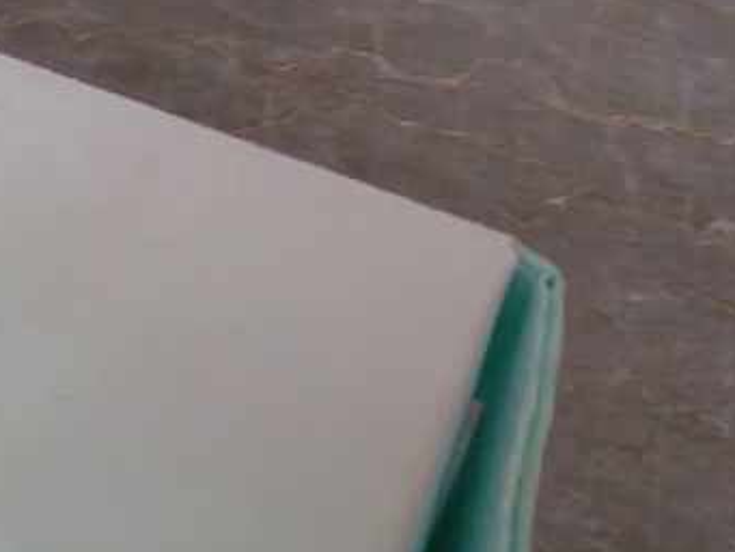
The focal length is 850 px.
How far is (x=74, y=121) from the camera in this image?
88 millimetres

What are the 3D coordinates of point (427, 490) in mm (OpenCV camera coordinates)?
(5, 17, 66)

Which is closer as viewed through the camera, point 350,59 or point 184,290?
point 184,290

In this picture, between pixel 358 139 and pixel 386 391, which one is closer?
pixel 386 391

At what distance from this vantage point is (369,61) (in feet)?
0.94

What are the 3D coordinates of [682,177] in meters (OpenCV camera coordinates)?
(0.102, -0.032, 0.278)

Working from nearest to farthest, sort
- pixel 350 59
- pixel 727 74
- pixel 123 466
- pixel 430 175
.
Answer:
pixel 123 466
pixel 430 175
pixel 350 59
pixel 727 74

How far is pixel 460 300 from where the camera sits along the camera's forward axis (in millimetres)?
78

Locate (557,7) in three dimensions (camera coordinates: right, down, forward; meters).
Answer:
(0.068, -0.097, 0.313)

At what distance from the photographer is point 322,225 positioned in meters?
0.08

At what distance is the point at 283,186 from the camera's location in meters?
0.09

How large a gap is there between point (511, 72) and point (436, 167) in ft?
0.17

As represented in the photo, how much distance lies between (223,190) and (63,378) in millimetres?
26

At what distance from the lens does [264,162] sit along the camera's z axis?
8.7cm

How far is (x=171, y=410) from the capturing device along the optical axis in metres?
0.07

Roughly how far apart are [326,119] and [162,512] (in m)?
0.22

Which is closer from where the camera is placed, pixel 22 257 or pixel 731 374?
pixel 22 257

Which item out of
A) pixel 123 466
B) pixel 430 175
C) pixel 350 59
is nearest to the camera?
pixel 123 466

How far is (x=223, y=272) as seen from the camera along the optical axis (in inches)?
2.98

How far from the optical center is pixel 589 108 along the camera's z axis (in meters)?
0.29

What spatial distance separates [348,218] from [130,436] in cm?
3.1

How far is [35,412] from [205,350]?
14mm
